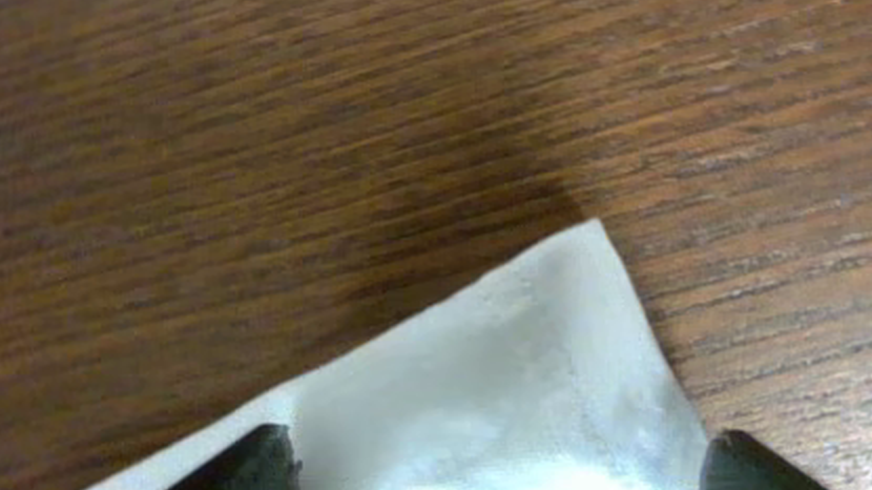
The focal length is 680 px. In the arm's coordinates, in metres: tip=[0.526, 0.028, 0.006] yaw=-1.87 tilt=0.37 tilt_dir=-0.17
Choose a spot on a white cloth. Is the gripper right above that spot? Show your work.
White cloth: pixel (496, 434)
Spot straight below the gripper: (500, 436)
Gap right in the picture ≈ 0.000 m
Gap up in the picture ≈ 0.000 m
Picture right, in the arm's axes = (cos(yaw), sin(yaw)) = (cos(-1.87), sin(-1.87)) = (-0.295, -0.956)
Picture up, in the arm's axes = (-sin(yaw), cos(yaw)) = (0.956, -0.295)
Move = gap right × picture right + gap up × picture up = 0.000 × (-0.295, -0.956) + 0.000 × (0.956, -0.295) = (0.000, 0.000) m
New position = tip + move = (0.526, 0.028) + (0.000, 0.000) = (0.526, 0.028) m
Length of the move = √(0.000² + 0.000²) = 0.000 m
Lined up (within 0.02 m)? 0.000 < 0.02, so yes
